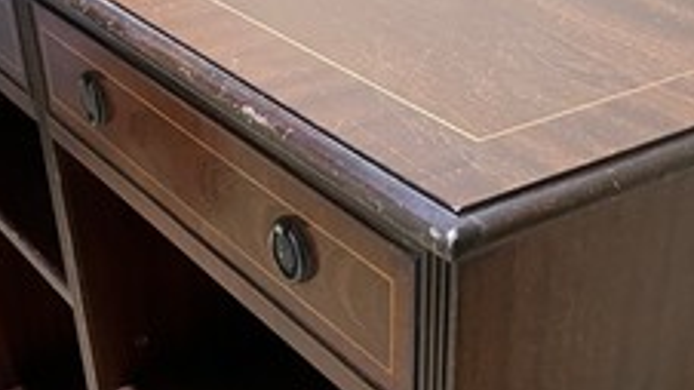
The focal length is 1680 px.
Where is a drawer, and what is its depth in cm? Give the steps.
Pixel: (241, 207)
Endpoints: (35, 16), (413, 363)
Apparent size = √((413 − 35)² + (363 − 16)²) = 513 px
Actual size ≈ 37.9 cm
Depth = focal length × actual size ÷ apparent size = 1680 × 37.9 ÷ 513 = 124.1 cm
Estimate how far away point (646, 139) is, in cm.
107.6
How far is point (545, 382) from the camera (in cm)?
113.8
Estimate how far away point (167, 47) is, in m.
1.23
